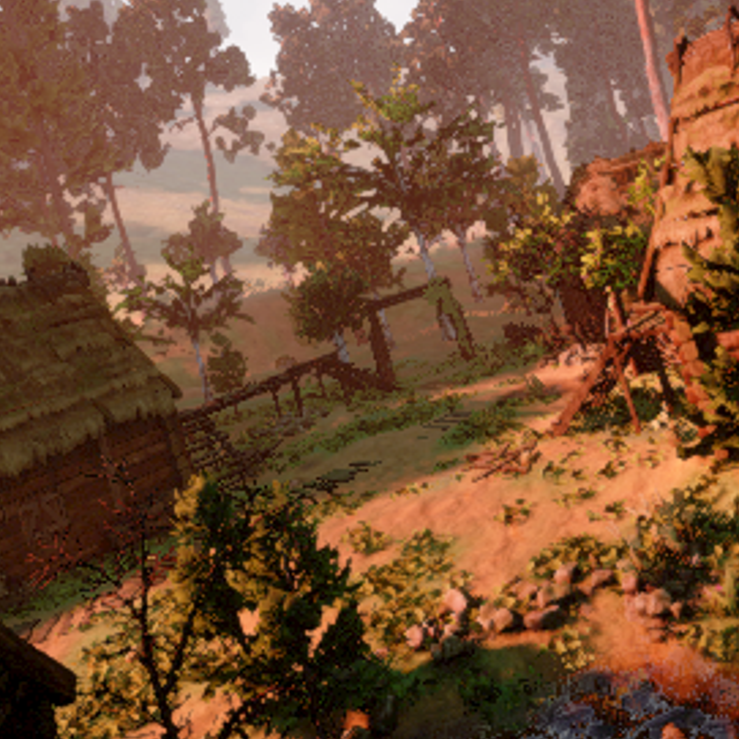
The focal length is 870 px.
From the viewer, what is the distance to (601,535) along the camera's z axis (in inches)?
650

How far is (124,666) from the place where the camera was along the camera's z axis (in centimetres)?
1780

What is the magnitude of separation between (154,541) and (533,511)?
1089cm

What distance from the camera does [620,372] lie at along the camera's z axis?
19.2 meters

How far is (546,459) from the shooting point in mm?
19868

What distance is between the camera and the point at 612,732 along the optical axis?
1264 cm

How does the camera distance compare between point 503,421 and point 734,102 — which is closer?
point 734,102

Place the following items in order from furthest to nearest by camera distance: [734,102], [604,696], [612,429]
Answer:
[612,429], [734,102], [604,696]

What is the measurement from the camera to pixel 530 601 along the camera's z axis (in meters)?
15.5

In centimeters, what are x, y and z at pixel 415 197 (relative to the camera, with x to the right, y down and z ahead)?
(248, -912, 4461)

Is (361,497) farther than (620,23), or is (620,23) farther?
(620,23)

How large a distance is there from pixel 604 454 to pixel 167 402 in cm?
1294

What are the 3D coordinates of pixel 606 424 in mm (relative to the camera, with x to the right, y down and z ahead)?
(5603, 1117, 20867)

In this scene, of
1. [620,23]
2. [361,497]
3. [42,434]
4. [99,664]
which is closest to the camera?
[99,664]

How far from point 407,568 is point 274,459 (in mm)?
12285

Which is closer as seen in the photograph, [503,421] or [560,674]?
[560,674]

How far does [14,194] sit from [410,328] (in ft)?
104

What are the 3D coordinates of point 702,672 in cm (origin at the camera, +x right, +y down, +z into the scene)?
(465, 402, 1301)

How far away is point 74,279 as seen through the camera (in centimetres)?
2880

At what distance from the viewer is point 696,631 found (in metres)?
13.5

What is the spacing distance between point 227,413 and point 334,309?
743 centimetres

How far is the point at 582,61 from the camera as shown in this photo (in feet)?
242

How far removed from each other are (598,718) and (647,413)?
860cm
